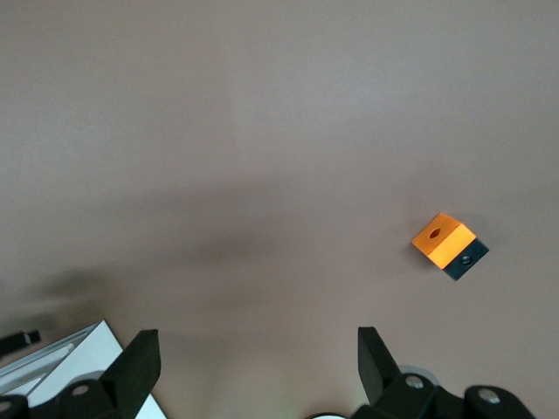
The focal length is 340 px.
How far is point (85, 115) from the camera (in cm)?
55.2
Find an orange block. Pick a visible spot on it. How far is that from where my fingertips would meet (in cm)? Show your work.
Where the fingertips would meet: pixel (259, 333), depth ~ 16.4 cm
Orange block: pixel (445, 236), depth ~ 51.9 cm
Ahead = object depth - fingertip depth = 51.9 - 16.4 = 35.5 cm
Right of the fingertips ~ 26.4 cm
Down from the fingertips ~ -2.1 cm
Straight-line distance = sqrt(ahead**2 + right**2 + down**2) = sqrt(35.5**2 + 26.4**2 + (-2.1)**2) = 44.3 cm
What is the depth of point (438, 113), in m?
0.54
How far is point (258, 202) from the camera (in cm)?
57.9
